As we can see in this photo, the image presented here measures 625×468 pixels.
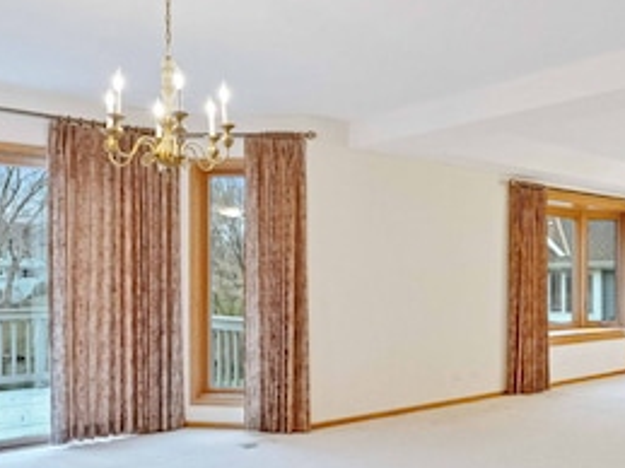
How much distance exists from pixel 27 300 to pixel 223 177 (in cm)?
179

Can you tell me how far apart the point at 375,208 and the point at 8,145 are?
2852 millimetres

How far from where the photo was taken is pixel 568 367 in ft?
26.7

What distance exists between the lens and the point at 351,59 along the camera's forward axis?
4482 millimetres

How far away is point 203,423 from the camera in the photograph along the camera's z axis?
588 centimetres

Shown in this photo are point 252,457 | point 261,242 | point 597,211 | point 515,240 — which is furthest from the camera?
point 597,211

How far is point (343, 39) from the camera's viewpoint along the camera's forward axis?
4.13m

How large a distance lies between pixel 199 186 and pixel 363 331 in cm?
181

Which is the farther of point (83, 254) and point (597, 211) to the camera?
point (597, 211)

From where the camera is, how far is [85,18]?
12.7ft

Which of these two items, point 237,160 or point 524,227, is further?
point 524,227

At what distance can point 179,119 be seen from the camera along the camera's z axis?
10.4 feet

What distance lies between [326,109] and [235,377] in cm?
236

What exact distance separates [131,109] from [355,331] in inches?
98.0

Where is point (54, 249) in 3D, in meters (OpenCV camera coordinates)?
(-1.78, 0.13, 5.28)

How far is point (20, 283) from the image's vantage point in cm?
554

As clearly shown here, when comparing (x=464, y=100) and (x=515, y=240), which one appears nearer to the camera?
(x=464, y=100)

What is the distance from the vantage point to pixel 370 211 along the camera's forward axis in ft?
20.7

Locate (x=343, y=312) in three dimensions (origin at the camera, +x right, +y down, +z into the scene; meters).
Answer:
(0.27, 0.66, 6.08)

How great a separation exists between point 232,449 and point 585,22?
11.5 feet

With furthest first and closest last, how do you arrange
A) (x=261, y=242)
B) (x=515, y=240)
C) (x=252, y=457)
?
1. (x=515, y=240)
2. (x=261, y=242)
3. (x=252, y=457)

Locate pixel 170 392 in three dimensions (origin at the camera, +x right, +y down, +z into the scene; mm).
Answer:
(-1095, 1244, 5742)

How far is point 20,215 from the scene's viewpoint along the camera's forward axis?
5509 millimetres
